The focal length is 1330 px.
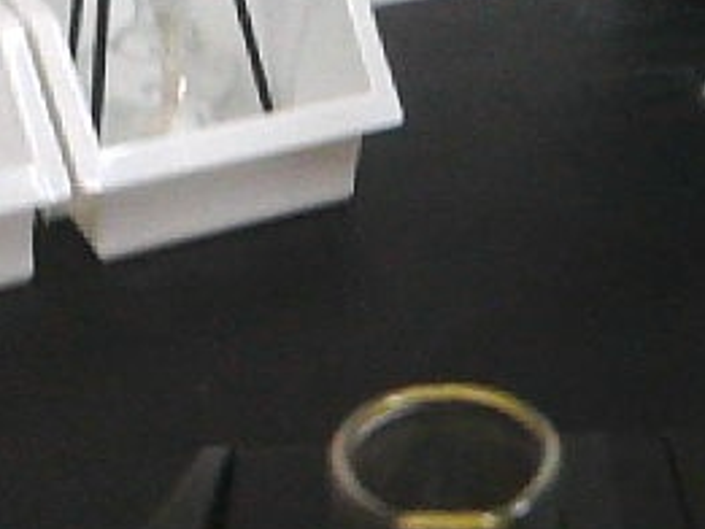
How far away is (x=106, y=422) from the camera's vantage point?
519 mm

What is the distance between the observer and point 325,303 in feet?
1.924

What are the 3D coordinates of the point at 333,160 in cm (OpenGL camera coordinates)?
(-0.8, 4.9, -63.5)

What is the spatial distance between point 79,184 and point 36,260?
65 millimetres

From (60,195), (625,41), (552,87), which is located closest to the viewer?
(60,195)

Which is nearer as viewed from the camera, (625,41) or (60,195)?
(60,195)

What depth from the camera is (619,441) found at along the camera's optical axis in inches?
4.55

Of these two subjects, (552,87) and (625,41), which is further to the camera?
(625,41)

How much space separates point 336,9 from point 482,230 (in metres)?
0.127

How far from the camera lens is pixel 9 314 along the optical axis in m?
0.572

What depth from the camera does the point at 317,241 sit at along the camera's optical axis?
2.062 ft

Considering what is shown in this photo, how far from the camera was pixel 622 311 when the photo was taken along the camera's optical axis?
591 mm

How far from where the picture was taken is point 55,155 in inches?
21.70

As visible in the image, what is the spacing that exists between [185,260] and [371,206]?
10.0cm

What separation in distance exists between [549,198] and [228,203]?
16.6cm

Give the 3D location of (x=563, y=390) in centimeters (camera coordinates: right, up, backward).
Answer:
(8.7, -5.2, -54.4)

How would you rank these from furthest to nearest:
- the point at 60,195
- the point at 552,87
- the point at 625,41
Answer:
the point at 625,41 → the point at 552,87 → the point at 60,195

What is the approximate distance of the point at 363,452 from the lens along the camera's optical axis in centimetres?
10.6

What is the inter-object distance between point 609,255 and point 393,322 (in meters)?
0.121

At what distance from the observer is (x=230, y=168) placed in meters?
0.605

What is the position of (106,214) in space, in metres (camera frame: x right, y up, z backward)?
(-0.106, 0.022, -0.588)
